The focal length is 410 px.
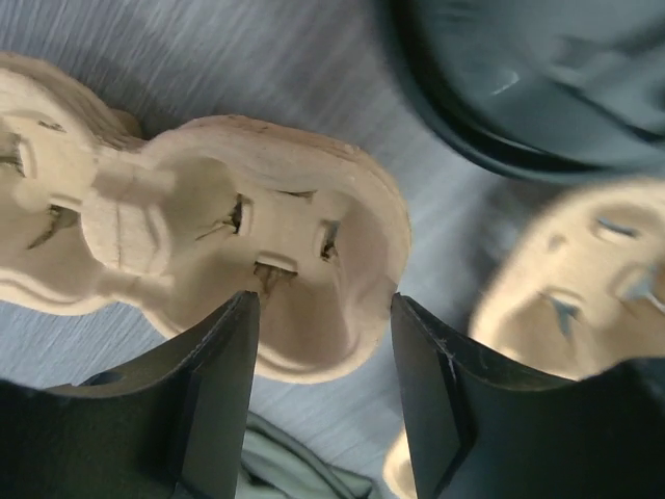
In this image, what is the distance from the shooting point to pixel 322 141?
0.437 ft

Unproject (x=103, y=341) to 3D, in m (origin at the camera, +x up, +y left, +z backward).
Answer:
(-0.061, 0.155, -0.273)

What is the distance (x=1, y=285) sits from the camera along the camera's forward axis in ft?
0.611

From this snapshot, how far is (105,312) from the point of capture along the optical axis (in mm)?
260

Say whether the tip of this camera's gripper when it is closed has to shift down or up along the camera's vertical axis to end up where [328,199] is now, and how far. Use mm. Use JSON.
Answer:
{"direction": "up", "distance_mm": 41}

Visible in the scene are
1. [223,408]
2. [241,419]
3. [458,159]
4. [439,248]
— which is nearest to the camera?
[223,408]

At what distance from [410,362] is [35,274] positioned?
180 mm

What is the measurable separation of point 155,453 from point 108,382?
16 mm

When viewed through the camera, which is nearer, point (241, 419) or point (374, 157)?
point (241, 419)

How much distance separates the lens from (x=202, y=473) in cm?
8.3

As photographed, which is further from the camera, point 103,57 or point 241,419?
point 103,57

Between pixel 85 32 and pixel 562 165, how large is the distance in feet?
0.650

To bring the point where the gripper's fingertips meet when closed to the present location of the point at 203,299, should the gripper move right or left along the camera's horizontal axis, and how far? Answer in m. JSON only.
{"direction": "left", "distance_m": 0.055}

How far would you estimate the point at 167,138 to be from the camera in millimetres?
133

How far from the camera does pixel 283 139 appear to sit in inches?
5.06

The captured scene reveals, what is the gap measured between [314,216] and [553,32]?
0.131 meters

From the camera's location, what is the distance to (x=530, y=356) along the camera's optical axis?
17.9 cm

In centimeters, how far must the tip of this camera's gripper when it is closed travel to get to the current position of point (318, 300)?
4.3

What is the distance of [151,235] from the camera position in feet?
0.510

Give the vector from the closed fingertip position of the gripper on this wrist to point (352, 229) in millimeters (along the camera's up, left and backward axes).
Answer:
(27, -11, -18)

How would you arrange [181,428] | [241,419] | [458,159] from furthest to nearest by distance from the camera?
1. [458,159]
2. [241,419]
3. [181,428]

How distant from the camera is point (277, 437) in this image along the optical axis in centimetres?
28.5

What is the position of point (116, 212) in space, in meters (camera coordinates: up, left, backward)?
(0.014, 0.080, -0.149)

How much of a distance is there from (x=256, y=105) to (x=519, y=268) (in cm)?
12.9

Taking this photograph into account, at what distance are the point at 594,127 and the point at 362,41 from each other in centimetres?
11.6

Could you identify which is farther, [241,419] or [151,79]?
[151,79]

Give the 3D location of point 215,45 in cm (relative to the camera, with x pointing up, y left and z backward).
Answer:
(8.7, 5.0, -17.1)
